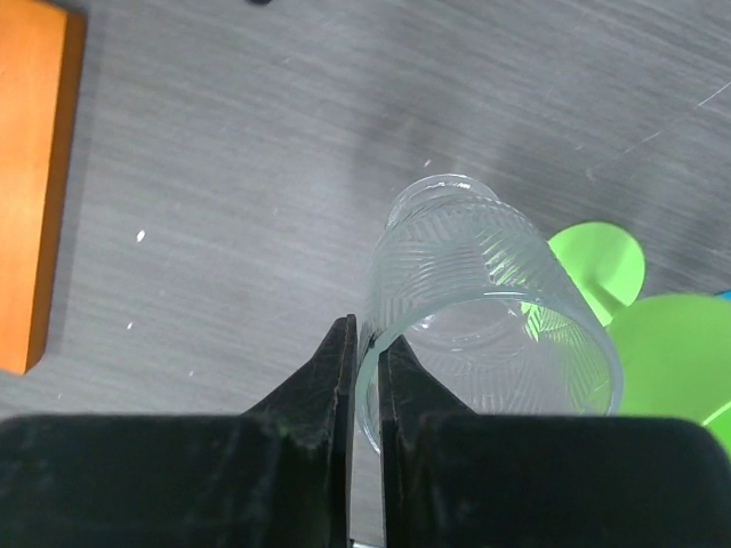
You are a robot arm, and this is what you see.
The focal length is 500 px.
<question>how far away is the point at <540, 328> from the camera in this shot
Give it in millimeters.</question>
<answer>154</answer>
<question>Work out how far the point at <74, 369> is from the point at <540, 328>. Give it in millimeters.</question>
<answer>306</answer>
<question>what is distance of the point at <74, 369> to the camera
Give it in millimeters.</question>
<answer>328</answer>
<question>Which one's nearer, the point at <138, 82> or the point at <641, 345>?</question>
<answer>point at <641, 345></answer>
<question>The point at <576, 87> and the point at <509, 169>: distance (millimeters)?</question>
<answer>55</answer>
<question>Guess how far the point at <509, 169> is from the lens. Give it in millimeters.</question>
<answer>283</answer>
<question>Can you tell how far the point at <157, 212> is from the camera (millimeters)?</question>
<answer>291</answer>
<question>How distant is the point at <157, 212> from the point at <641, 345> (millimeters)?</question>
<answer>259</answer>
